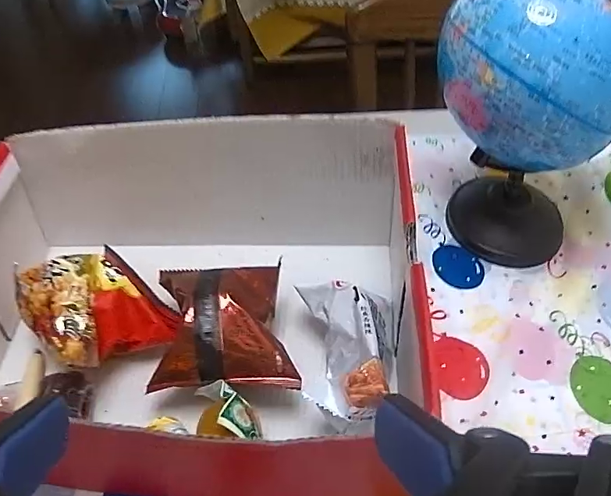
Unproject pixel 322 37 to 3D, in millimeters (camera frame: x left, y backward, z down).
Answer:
(-75, -1986, -748)

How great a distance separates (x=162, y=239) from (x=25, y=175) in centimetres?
11.5

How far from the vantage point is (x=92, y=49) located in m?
2.496

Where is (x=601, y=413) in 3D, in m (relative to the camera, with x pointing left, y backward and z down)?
(-0.189, -0.322, 0.100)

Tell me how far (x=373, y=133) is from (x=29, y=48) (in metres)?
2.806

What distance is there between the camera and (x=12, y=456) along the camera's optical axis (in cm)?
9.1

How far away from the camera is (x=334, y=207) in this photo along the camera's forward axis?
406 millimetres

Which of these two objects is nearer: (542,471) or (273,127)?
(542,471)

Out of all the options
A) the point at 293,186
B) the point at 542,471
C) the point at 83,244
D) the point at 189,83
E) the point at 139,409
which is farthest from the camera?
the point at 189,83

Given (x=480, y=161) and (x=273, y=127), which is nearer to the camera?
(x=273, y=127)

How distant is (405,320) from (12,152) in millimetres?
291

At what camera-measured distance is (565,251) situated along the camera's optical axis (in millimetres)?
420

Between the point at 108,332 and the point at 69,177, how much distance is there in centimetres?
13.0

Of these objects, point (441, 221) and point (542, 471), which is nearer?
point (542, 471)

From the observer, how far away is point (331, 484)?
0.251 metres

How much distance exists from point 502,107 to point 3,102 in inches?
94.02

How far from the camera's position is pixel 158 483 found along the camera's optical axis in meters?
0.268

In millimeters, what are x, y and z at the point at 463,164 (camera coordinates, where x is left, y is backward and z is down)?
(-141, -499, -73)

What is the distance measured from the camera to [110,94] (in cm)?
215.4

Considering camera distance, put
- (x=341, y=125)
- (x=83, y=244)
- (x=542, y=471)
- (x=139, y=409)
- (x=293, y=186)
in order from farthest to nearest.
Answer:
(x=83, y=244) > (x=293, y=186) > (x=341, y=125) > (x=139, y=409) > (x=542, y=471)

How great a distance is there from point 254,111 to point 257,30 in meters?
0.284

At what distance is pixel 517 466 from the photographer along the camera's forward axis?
0.275ft

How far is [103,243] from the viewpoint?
1.425ft
